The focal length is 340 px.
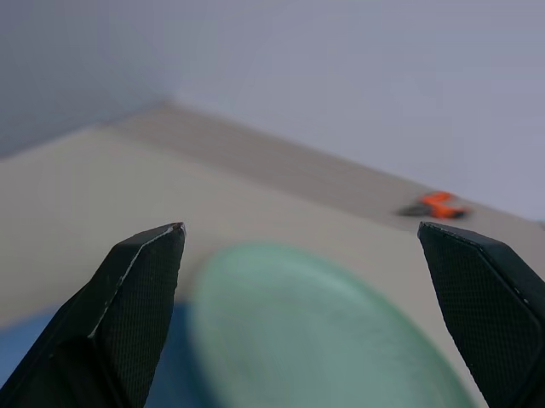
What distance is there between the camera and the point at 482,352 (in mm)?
72

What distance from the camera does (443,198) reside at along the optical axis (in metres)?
0.584

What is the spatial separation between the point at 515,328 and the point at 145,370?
7.5 cm

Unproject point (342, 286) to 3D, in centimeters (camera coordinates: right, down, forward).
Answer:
(6.0, 7.0, 28.6)

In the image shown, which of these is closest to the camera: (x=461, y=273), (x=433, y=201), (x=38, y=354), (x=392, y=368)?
(x=38, y=354)

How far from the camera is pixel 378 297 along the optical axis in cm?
28.6

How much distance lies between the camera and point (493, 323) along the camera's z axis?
0.069 m

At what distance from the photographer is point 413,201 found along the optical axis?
0.536 m

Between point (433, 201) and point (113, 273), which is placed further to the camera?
point (433, 201)

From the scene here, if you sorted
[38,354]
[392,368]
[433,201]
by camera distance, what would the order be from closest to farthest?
[38,354] < [392,368] < [433,201]

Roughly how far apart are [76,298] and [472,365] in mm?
86

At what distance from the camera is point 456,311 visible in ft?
0.271

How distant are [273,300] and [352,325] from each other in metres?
0.063

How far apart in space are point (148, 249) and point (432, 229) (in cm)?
7.6

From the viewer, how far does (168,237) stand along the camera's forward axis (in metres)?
0.090

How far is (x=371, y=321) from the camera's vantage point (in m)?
0.264

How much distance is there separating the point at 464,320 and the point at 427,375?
19.2cm

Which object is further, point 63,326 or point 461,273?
point 461,273

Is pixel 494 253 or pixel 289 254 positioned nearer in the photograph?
pixel 494 253

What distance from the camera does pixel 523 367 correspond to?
0.200 feet

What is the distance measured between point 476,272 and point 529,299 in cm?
1.4

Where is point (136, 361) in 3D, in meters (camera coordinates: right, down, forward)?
(-0.028, 0.032, 0.067)

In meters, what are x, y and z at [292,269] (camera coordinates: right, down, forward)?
(0.017, 0.055, 0.286)
